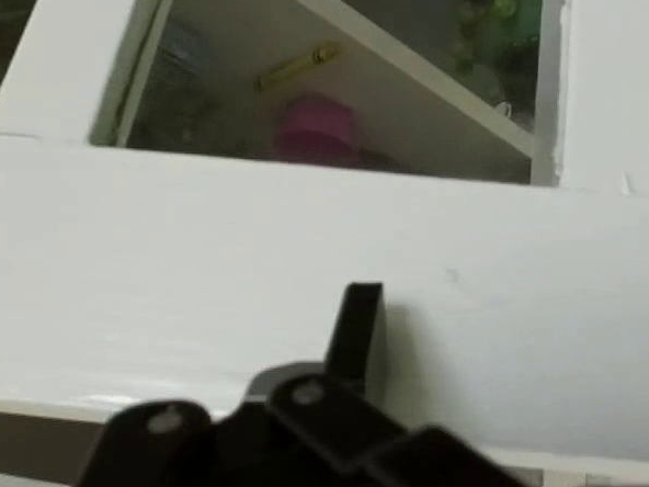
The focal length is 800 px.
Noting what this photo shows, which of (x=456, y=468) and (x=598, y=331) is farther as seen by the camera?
(x=598, y=331)

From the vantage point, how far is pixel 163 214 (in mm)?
180

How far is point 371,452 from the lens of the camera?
0.10 metres

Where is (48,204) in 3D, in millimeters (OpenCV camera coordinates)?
(-58, -9, 183)

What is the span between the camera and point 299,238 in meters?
0.17

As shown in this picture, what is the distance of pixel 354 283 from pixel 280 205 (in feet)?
0.10

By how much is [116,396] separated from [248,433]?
55 millimetres

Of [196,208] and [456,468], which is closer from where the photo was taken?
[456,468]

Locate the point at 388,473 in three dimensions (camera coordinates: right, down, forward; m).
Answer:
(0.007, 0.026, 0.091)

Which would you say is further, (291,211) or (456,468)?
(291,211)

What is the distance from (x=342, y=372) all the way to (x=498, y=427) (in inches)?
1.71

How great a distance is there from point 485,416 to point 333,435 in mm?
58

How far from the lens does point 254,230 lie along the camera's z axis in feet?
0.58

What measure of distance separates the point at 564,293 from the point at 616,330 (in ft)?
0.04

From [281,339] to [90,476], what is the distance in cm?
6.6

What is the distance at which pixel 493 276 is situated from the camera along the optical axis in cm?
16.7

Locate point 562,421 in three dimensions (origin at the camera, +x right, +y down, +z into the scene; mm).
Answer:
(46, 35, 153)

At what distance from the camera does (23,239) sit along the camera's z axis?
0.18 metres

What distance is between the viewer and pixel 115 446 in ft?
0.35

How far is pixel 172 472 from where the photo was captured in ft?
0.34

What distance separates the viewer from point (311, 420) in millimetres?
111
